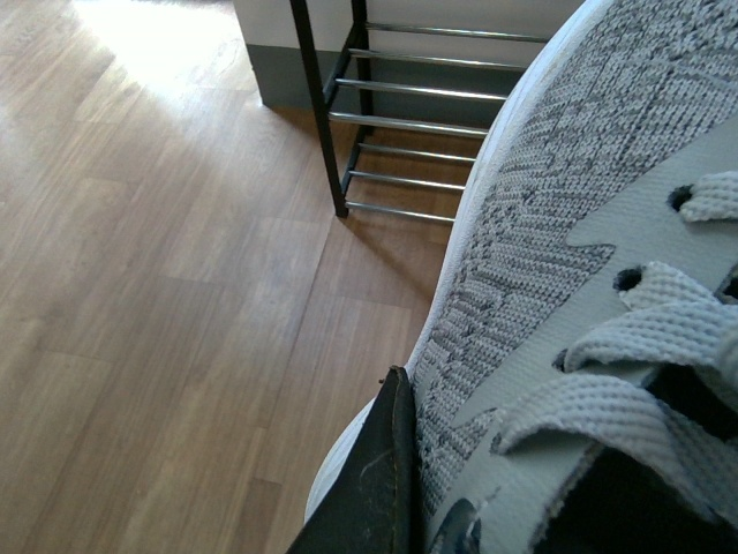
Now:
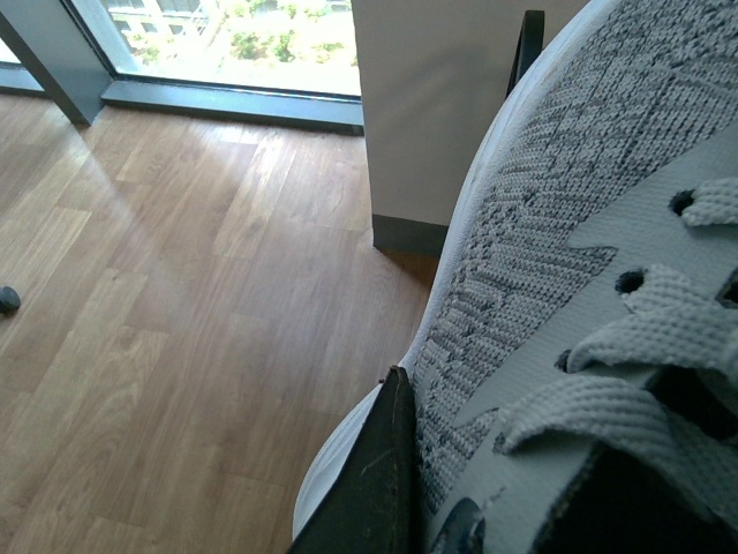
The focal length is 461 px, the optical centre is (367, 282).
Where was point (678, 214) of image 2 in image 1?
on the gripper
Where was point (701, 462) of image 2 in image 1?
on the gripper
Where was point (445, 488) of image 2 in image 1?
on the gripper
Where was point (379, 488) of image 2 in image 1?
on the gripper
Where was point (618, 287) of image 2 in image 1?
on the gripper
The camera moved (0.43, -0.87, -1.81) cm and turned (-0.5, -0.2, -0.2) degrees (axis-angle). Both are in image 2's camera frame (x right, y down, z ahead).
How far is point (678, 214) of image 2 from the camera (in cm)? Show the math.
In image 1: it moves with the camera, so can't triangulate
Estimated depth ≈ 6.7 cm
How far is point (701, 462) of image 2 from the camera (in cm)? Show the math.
In image 1: it moves with the camera, so can't triangulate
Estimated depth ≈ 5.4 cm
